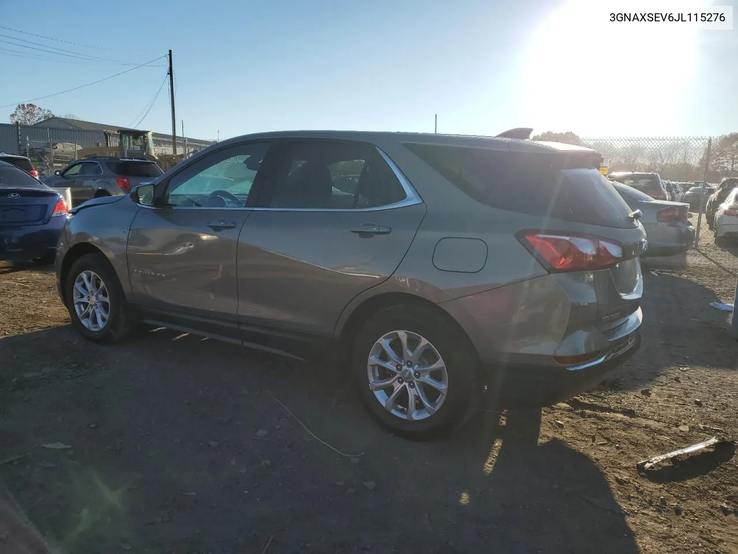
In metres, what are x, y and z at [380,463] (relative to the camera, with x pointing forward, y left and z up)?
(3.13, -0.06, -1.02)

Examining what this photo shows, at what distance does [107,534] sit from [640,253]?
3080mm

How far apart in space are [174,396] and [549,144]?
2.92 m

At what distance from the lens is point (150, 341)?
4.95 meters

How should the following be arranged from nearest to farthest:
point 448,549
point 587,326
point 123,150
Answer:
point 448,549
point 587,326
point 123,150

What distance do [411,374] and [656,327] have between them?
3873mm

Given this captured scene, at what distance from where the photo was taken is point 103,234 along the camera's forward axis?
464cm

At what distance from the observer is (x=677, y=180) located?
23438 mm

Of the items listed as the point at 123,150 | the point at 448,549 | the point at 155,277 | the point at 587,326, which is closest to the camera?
the point at 448,549

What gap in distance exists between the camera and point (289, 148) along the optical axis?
390 cm

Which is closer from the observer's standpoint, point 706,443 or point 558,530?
point 558,530

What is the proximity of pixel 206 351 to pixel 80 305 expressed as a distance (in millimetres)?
1153

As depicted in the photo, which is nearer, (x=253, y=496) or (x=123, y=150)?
(x=253, y=496)

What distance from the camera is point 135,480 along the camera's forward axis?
2.87 meters

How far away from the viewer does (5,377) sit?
4027mm

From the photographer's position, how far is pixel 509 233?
2926 mm

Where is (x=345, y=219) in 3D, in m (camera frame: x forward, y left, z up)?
(3.46, 0.15, 0.35)

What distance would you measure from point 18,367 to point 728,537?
15.0 feet

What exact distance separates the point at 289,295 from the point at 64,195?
6829mm

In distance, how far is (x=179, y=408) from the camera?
3.69 m

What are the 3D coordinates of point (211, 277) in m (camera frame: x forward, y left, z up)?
(4.02, 1.11, 0.00)

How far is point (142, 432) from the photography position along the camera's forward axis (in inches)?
132

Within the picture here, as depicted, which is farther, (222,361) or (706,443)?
(222,361)
